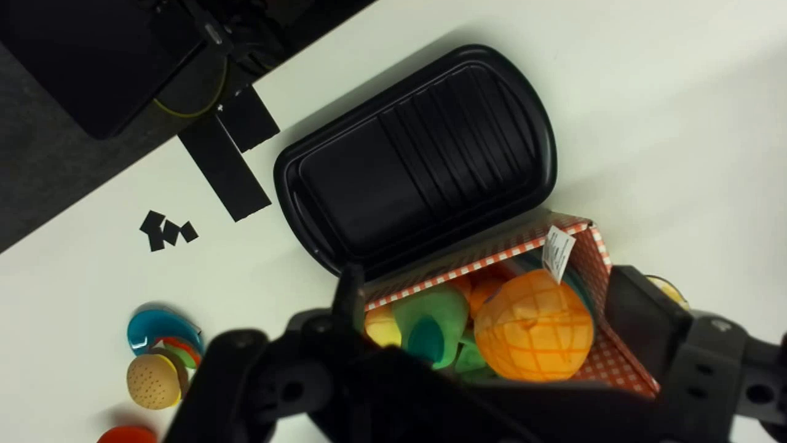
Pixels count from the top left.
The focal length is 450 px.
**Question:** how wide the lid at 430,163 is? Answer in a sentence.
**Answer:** Edge to edge, the lid at 430,163 spans 15.5 cm.

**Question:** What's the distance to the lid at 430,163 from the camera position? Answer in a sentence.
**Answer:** The lid at 430,163 sits 43.5 cm from the camera.

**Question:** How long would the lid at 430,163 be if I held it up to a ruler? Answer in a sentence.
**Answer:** The estimated length of the lid at 430,163 is 25.6 cm.

